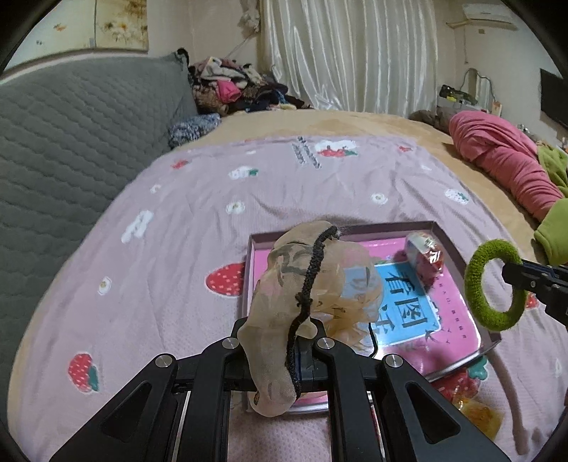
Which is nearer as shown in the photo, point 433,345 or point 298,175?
point 433,345

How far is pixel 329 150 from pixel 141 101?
0.840m

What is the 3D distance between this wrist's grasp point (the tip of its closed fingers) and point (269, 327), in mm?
59

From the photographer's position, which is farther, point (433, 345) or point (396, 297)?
point (396, 297)

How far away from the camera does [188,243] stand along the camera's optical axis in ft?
1.108

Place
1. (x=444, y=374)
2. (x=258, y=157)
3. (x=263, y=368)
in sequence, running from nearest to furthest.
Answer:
(x=263, y=368) < (x=444, y=374) < (x=258, y=157)

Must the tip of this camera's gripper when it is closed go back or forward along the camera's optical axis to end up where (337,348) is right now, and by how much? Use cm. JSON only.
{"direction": "back", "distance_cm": 5.4}

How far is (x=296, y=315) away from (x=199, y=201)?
0.404 meters

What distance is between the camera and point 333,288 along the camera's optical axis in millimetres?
89

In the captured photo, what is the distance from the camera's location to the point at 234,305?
258 mm

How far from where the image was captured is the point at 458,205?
1.218 ft

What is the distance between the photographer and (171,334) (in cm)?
22.5

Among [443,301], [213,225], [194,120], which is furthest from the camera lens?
[194,120]

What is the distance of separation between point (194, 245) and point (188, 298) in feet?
0.331

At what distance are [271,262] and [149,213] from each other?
430 millimetres

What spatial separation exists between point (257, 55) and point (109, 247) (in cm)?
244.0

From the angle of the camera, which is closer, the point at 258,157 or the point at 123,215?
the point at 123,215

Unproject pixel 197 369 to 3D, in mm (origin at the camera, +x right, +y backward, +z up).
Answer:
(-29, -63, -44)

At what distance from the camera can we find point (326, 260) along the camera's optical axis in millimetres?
86

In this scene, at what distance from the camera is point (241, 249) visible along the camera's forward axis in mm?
324

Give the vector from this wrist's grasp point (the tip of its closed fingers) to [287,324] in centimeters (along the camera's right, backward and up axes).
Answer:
(0.2, 5.7, 0.6)

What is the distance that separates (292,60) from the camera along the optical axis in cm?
165.8

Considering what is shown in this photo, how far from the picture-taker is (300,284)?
0.259 ft

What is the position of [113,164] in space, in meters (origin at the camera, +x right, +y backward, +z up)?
(-0.569, -0.547, 0.269)

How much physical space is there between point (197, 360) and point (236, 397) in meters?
0.150

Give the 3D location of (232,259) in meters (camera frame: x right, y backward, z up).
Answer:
(-0.070, -0.311, -0.023)

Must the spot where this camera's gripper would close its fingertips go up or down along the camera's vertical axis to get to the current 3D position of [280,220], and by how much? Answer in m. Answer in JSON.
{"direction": "up", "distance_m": 0.072}
